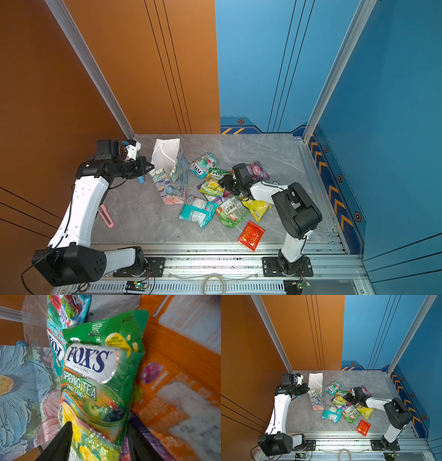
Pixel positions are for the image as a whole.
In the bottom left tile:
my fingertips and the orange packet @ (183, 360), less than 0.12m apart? yes
